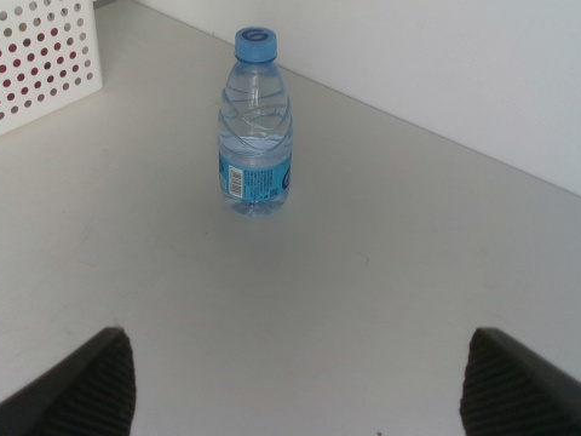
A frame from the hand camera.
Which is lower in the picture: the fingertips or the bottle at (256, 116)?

the fingertips

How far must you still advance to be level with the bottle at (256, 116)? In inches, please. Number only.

13.7

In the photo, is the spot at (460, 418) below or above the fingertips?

below

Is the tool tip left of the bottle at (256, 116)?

no

